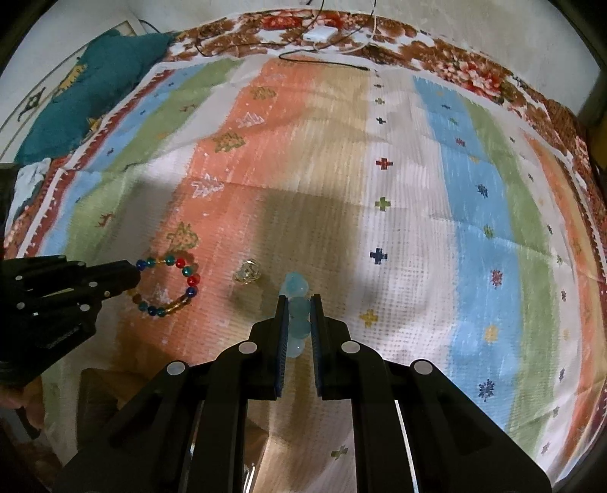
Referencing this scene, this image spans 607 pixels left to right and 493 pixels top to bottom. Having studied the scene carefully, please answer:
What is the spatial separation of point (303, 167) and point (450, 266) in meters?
0.186

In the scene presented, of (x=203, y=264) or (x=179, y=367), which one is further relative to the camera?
(x=203, y=264)

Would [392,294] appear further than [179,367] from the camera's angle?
Yes

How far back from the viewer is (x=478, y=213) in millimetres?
217

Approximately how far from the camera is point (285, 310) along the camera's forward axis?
109 mm

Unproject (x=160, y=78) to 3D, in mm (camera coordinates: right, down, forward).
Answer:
(-383, -457, 412)

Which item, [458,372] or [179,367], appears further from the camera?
[458,372]

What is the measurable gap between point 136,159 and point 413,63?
65.3cm

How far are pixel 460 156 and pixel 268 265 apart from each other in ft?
0.971

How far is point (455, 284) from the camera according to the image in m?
0.185

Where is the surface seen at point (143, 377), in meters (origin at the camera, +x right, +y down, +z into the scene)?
(-0.148, 0.120, 0.154)

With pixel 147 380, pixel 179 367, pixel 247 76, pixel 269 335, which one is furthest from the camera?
pixel 247 76

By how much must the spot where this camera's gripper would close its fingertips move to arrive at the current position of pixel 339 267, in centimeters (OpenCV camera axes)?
(3.1, -2.0, 7.1)

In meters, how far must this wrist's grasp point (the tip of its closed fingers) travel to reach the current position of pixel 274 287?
0.069

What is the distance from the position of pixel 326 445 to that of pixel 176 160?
1.119 feet

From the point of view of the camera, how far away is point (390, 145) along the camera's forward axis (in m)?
0.264

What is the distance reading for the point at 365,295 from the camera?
189 millimetres

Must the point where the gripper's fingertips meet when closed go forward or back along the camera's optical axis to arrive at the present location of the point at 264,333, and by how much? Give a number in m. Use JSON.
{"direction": "back", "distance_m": 0.039}

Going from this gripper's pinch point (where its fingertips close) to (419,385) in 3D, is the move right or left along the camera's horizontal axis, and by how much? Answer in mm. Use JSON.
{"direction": "right", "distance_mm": 36}

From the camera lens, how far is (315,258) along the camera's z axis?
0.204m

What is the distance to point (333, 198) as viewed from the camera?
9.07 inches

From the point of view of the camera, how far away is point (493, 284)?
0.184 metres

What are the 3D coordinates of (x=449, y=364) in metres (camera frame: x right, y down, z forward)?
(0.129, 0.102, 0.157)

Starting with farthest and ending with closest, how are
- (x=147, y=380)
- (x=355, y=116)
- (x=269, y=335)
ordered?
(x=355, y=116)
(x=147, y=380)
(x=269, y=335)

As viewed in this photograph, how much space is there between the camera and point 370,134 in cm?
27.8

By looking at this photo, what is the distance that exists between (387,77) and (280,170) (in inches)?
13.79

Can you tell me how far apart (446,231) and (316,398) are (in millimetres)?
198
